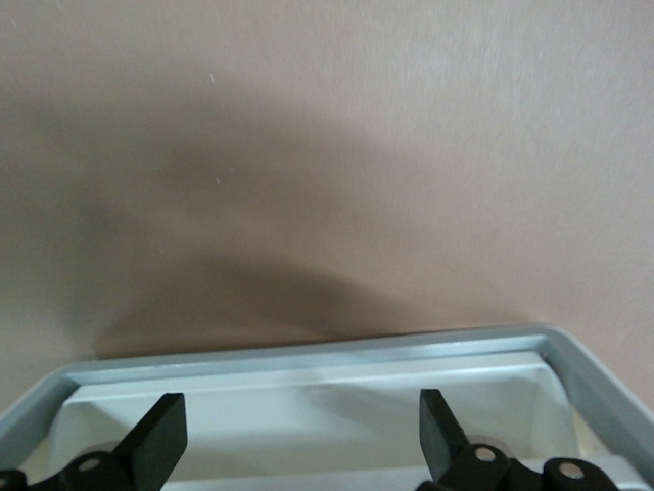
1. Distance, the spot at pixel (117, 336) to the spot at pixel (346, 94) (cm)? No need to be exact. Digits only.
18
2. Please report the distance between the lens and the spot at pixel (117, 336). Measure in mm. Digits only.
224
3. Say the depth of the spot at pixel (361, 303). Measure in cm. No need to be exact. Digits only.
21
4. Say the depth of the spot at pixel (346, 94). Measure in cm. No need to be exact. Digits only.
17
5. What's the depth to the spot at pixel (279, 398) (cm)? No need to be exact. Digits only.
20
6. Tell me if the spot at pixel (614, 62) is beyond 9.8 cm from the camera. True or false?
true
